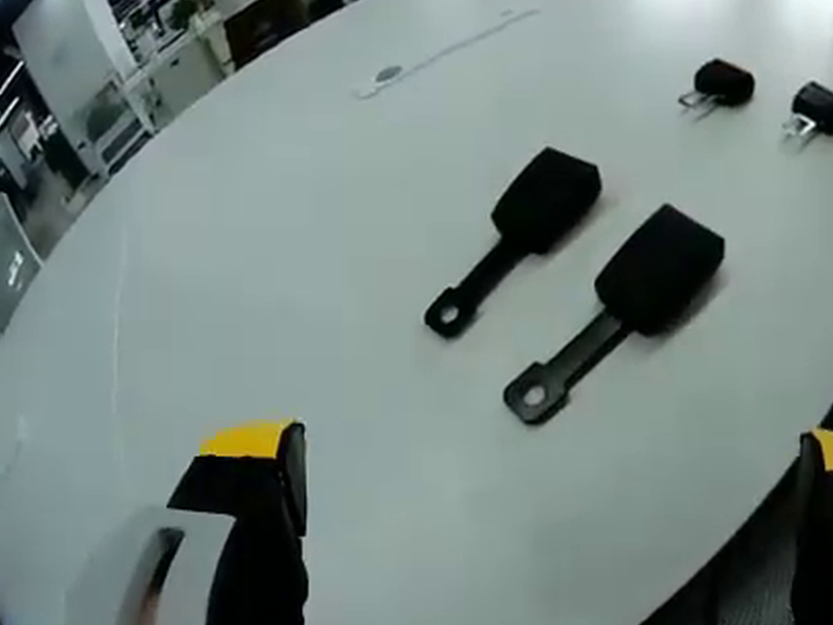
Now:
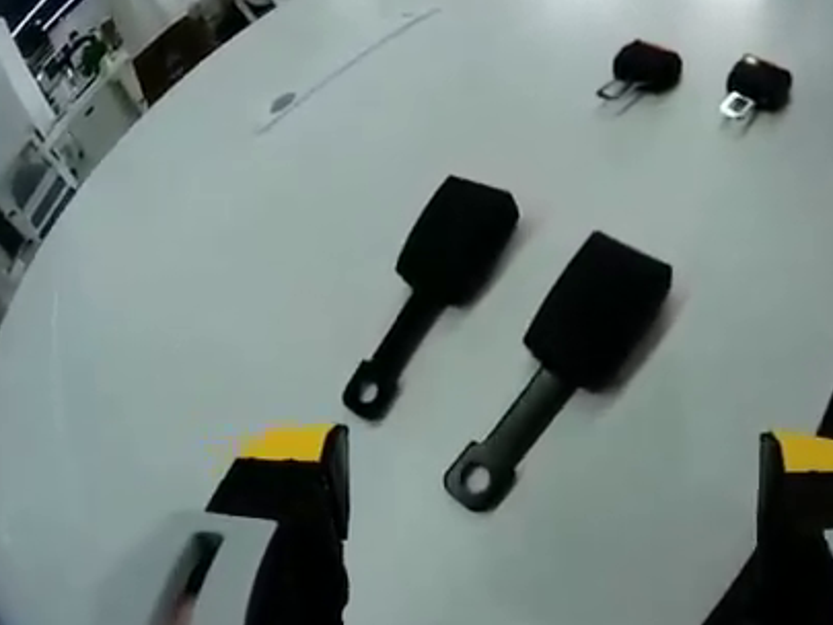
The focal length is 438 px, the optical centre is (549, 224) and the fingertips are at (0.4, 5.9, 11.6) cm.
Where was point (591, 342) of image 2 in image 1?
[650, 294]
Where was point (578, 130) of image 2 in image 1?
[659, 129]
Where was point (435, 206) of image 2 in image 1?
[531, 170]
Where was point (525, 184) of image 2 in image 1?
[608, 164]
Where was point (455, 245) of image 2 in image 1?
[544, 204]
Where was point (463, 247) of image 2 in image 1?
[551, 207]
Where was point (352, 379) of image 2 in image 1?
[436, 301]
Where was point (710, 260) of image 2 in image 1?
[762, 249]
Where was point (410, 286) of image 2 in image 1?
[500, 232]
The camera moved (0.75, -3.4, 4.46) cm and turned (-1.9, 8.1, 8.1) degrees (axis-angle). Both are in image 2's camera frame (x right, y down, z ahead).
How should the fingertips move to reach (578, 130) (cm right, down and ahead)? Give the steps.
Match in image 1: (659, 129)
Lens distortion: too large to triangulate
Depth ~ 33.2 cm
Right of the camera ~ 2.3 cm
Down from the camera ~ -7.3 cm
Offset = (right, down, depth) - fingertips = (2.3, -7.3, 33.2) - (0.4, 5.9, 11.6) = (1.9, -13.2, 21.6) cm
Between the fingers? no
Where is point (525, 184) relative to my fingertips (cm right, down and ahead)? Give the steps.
Match in image 1: (608, 164)
Lens distortion: small
Corrected for the turn = (608, 164) rotated by (1.9, -8.1, -8.1) degrees = (536, 146)
Shift in y = 146 - 184 = -38 px
Pixels from centre = 146 - 224 = -78 px
Depth = (focal length * move down - pixels from centre * move ahead) / shift = (438 * (-3.4) - (-78) * 4.46) / (-38) = (-1489.2 - (-347.88)) / (-38) = -1141.32 / (-38) = 30.0 cm
Right of the camera = (x - centre x) * depth / focal length = (525 - 549) * 30.0 / 438 = -1.6 cm
Down from the camera = (y - centre y) * depth / focal length = (184 - 224) * 30.0 / 438 = -2.7 cm
Offset = (right, down, depth) - fingertips = (-1.6, -2.7, 30.0) - (0.4, 5.9, 11.6) = (-2.0, -8.6, 18.4) cm
Between the fingers? no
